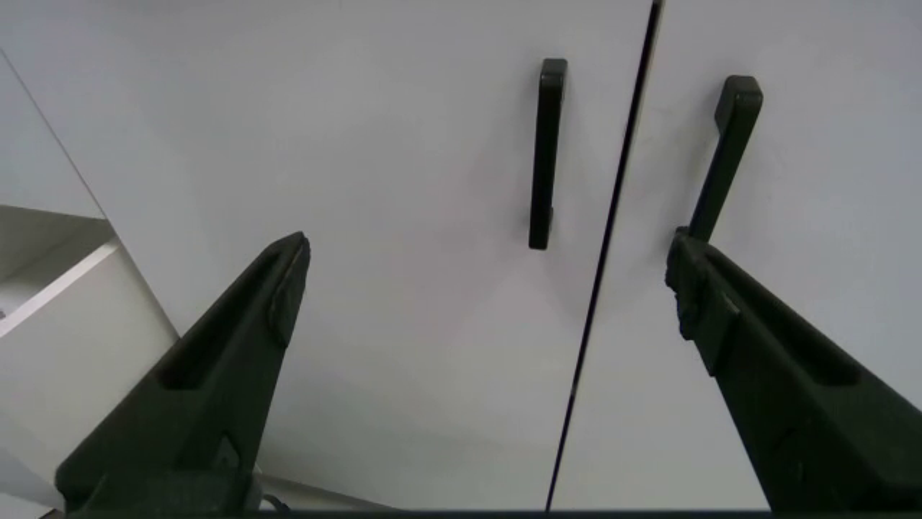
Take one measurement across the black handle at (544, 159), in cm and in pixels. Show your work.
True span ≈ 10.1 cm
Endpoints: (536, 249), (554, 59)
Span in the image = √((554 − 536)² + (249 − 59)²) = 191 px
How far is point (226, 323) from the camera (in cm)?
8.9
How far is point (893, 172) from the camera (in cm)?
21.6
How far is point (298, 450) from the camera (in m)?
0.555
